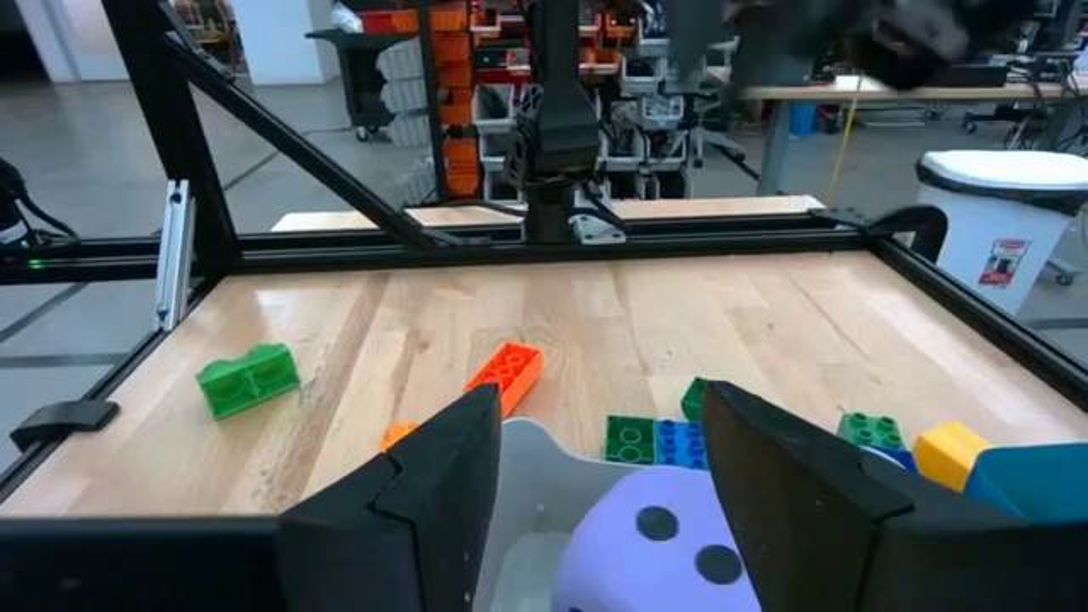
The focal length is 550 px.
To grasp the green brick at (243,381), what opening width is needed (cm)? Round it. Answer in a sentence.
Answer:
The span of the green brick at (243,381) from edge to edge is 4 cm.
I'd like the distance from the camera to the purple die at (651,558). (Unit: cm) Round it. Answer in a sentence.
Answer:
The depth of the purple die at (651,558) is 20 cm.
